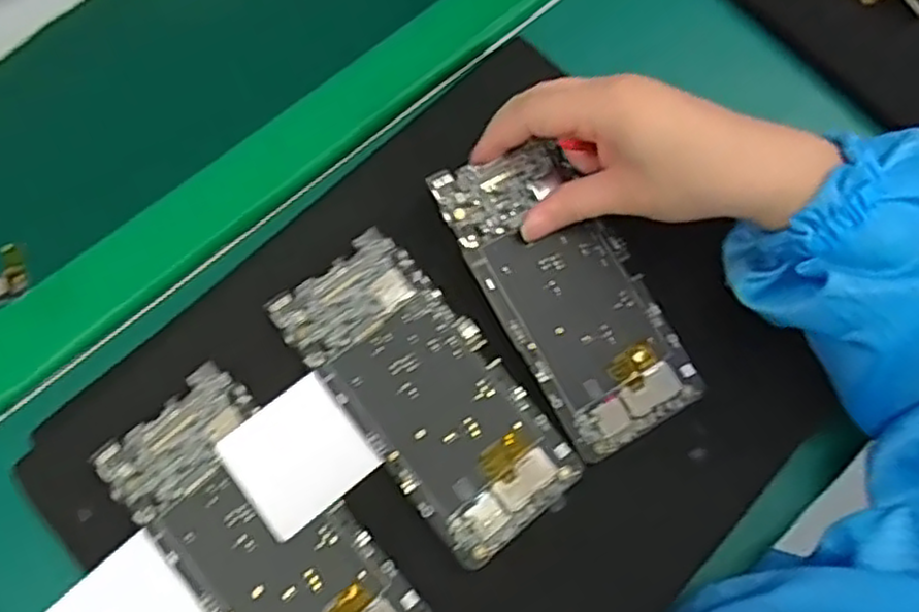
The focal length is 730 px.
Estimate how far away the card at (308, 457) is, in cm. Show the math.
Edges: (246, 498), (351, 417)
Actual size ≈ 6.1 cm
Apparent size = √((351 - 246)² + (498 - 417)²) = 133 px
Depth = focal length × actual size / apparent size = 730 × 6.1 / 133 = 33.5 cm
